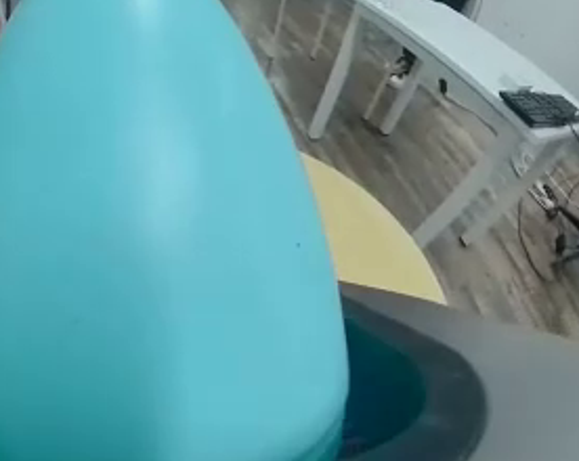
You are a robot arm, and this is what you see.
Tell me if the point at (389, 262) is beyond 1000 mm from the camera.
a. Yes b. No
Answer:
b
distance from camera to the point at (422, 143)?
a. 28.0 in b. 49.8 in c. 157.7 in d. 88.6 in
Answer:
d
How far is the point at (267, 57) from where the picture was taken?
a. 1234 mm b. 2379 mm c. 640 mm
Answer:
b
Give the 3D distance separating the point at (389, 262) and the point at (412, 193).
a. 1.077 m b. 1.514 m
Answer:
b
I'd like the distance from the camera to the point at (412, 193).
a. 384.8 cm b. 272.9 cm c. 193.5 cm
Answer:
c
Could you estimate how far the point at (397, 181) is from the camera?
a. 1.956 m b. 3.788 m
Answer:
a
